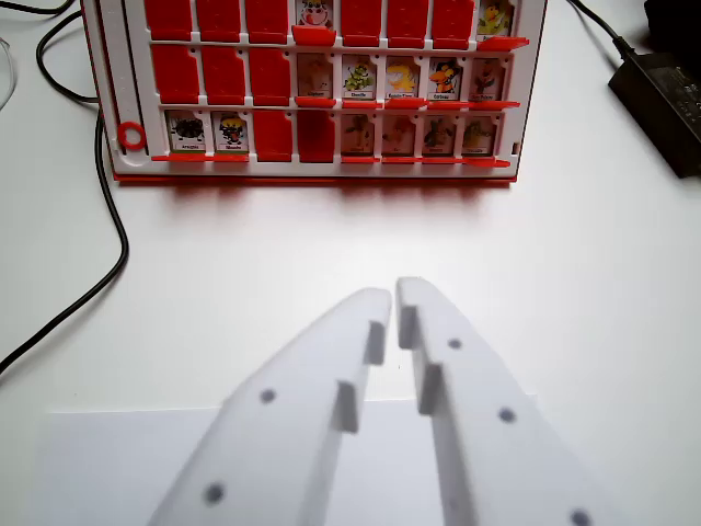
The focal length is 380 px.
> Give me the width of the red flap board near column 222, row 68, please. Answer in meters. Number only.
0.027
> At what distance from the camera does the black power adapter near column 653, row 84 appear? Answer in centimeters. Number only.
33.6
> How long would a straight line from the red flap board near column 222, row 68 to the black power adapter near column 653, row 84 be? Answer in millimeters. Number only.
364
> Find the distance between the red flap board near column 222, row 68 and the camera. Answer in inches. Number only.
10.3
